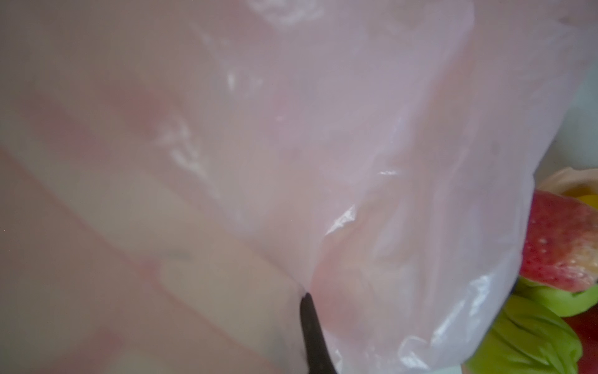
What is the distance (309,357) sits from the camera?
61 mm

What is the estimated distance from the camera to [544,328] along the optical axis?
0.444 ft

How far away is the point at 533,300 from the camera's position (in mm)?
140

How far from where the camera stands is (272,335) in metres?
0.123

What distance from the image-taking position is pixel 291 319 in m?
0.076

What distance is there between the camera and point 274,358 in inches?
2.43
